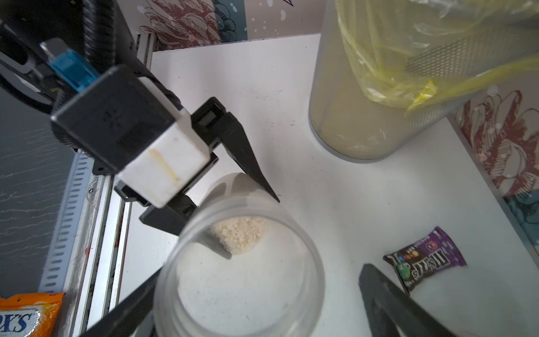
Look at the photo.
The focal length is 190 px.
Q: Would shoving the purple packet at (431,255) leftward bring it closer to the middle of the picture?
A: Yes.
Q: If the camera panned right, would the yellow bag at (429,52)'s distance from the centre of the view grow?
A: No.
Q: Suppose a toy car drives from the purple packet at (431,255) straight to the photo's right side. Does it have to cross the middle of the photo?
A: No.
